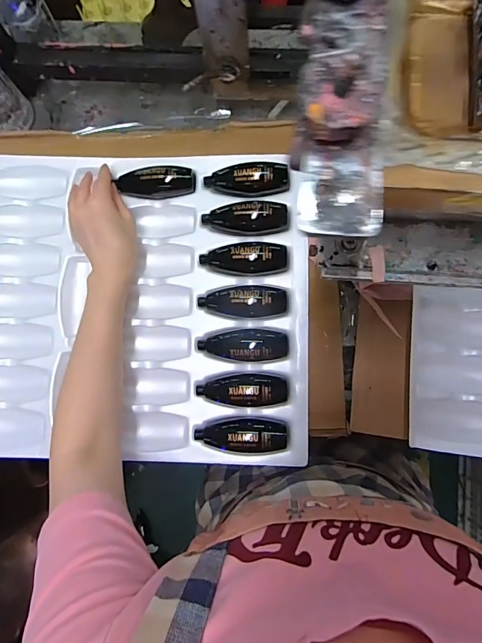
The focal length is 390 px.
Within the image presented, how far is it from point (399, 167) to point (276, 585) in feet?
0.825

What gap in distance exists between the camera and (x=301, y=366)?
0.452 m

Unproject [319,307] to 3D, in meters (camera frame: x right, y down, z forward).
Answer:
(0.093, -0.017, 0.468)

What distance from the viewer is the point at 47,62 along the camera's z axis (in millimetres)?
506

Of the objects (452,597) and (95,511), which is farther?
(95,511)

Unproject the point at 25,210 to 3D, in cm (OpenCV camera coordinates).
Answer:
(-27.6, -14.1, 50.3)

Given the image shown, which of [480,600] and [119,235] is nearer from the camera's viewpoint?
[480,600]

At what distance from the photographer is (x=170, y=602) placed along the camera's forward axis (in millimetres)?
231

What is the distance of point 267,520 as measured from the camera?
0.986ft

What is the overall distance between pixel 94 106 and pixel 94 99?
0.040 feet

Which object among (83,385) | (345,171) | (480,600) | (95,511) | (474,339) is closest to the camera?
(345,171)

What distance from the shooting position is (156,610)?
0.742ft

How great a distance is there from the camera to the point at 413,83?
203mm

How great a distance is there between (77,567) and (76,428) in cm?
14.2

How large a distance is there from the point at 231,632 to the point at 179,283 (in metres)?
0.343

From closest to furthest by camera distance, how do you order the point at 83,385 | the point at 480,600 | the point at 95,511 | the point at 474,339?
the point at 480,600, the point at 95,511, the point at 83,385, the point at 474,339

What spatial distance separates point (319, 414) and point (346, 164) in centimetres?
35.0

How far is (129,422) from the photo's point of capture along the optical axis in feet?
1.531

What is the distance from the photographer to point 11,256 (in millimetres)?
495

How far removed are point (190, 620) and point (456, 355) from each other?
0.373 meters

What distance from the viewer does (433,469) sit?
1252 millimetres

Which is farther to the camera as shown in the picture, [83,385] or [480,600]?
[83,385]

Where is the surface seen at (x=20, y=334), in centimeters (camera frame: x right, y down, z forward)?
(-26.7, 1.6, 47.8)
